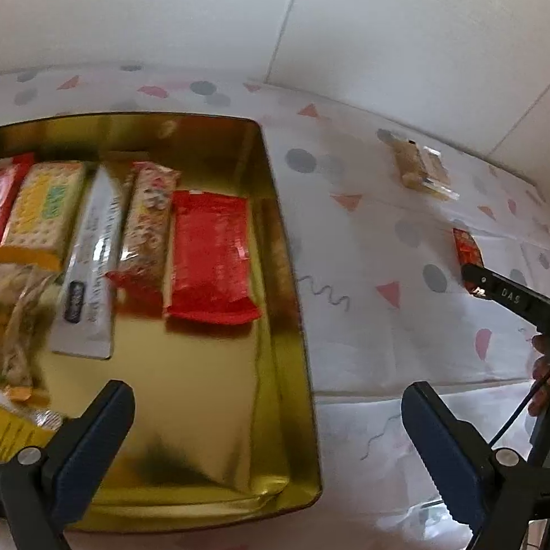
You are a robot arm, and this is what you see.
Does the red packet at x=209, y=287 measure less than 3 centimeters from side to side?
no
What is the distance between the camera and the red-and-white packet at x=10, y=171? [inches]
The depth is 8.6 inches.
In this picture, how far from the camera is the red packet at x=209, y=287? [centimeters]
Estimated at 22.4 centimeters.
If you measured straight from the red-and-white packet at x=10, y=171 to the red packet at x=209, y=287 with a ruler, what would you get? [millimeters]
I'd say 202 millimeters.
